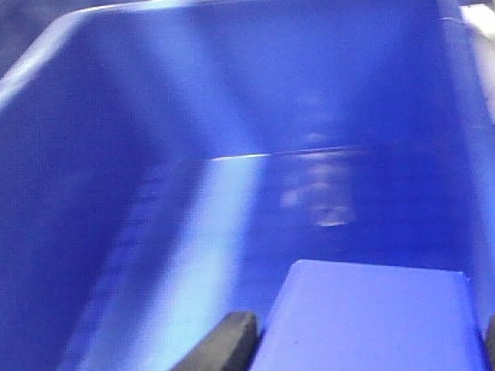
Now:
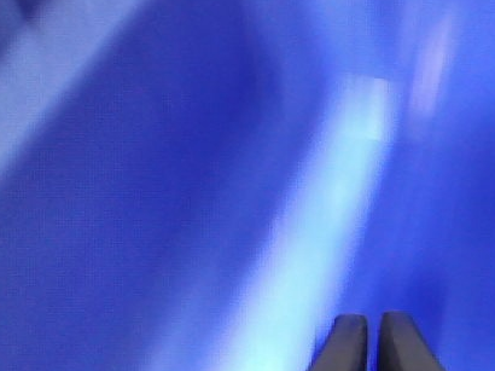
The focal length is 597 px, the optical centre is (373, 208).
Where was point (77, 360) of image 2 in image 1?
[11, 341]
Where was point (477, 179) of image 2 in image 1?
[331, 158]
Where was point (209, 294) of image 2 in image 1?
[122, 290]
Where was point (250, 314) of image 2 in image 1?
[160, 294]
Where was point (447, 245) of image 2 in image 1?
[315, 207]
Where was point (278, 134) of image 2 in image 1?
[161, 167]
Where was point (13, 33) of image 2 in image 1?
out of view
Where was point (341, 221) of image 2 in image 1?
[226, 213]
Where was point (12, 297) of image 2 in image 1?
out of view
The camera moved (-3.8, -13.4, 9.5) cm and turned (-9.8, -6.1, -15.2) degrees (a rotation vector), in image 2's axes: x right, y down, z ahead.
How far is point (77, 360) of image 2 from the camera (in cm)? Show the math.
Same point in image 1: (11, 341)
Lens distortion: small
With the camera's turn undone = (11, 341) rotated by (9.8, 6.1, 15.2) degrees = (88, 149)
Disparity in y = 149 - 360 = -211 px
Pixels from centre = 149 - 208 = -59 px
Depth = (focal length * move down - pixels from centre * move ahead) / disparity = (597 * (-13.4) - (-59) * 9.5) / (-211) = (-7999.8 - (-560.5)) / (-211) = -7439.3 / (-211) = 35.3 cm
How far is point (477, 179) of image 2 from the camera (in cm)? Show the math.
Same point in image 1: (331, 158)
Lens distortion: small
With the camera's turn undone = (331, 158) rotated by (9.8, 6.1, 15.2) degrees = (423, 53)
Disparity in y = 53 - 179 = -126 px
Pixels from centre = 53 - 208 = -155 px
Depth = (focal length * move down - pixels from centre * move ahead) / disparity = (597 * (-13.4) - (-155) * 9.5) / (-126) = (-7999.8 - (-1472.5)) / (-126) = -6527.3 / (-126) = 51.8 cm
